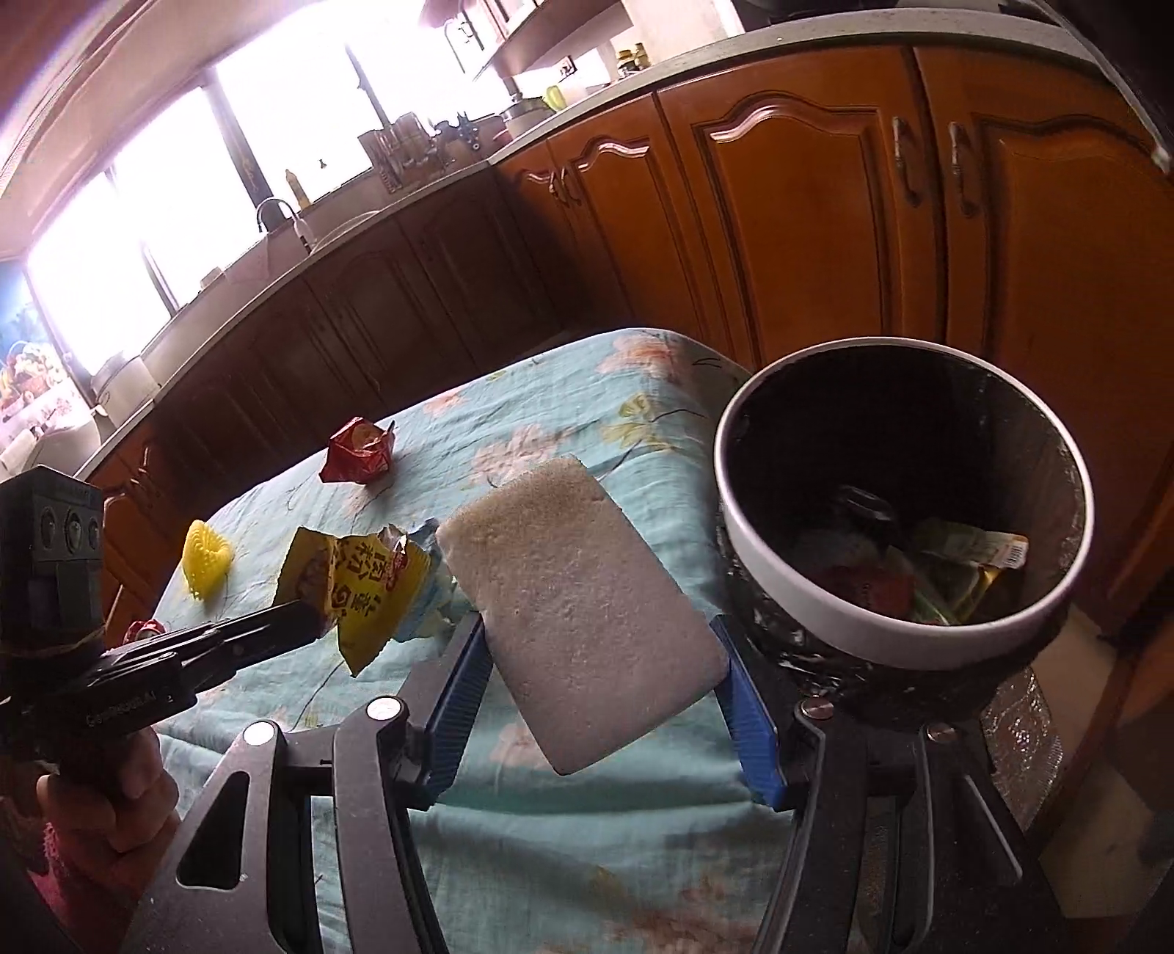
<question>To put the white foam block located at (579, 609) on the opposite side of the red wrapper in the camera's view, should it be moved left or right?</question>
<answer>left</answer>
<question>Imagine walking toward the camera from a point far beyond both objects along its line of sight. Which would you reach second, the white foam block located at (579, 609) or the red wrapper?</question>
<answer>the white foam block</answer>
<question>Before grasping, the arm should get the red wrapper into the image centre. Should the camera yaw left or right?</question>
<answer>left</answer>
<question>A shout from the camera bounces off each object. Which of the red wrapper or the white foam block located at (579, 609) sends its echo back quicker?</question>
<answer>the white foam block</answer>
